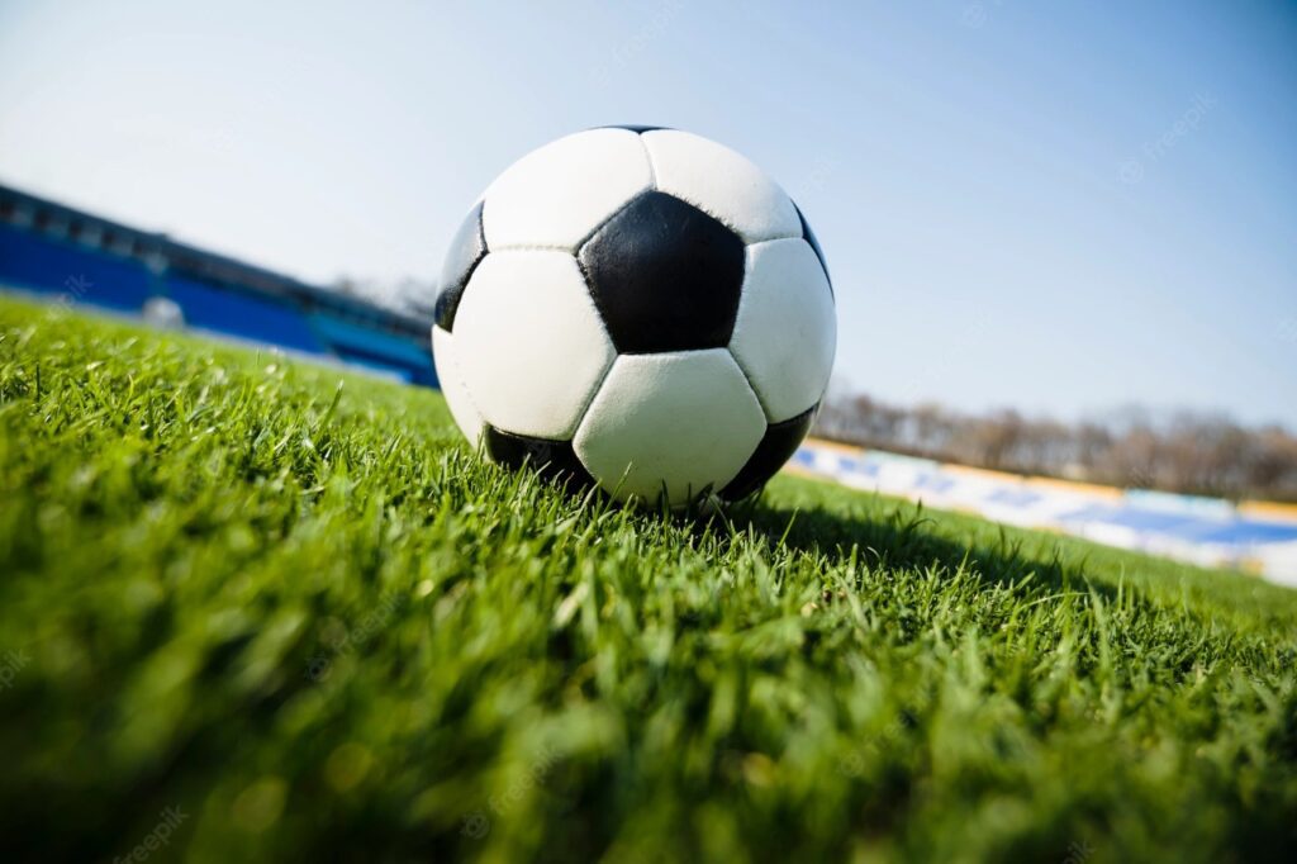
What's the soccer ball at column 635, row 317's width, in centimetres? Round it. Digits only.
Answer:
20
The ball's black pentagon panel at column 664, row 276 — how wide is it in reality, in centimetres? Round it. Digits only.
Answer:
8
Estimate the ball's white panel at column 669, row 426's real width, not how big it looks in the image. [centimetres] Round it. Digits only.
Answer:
9
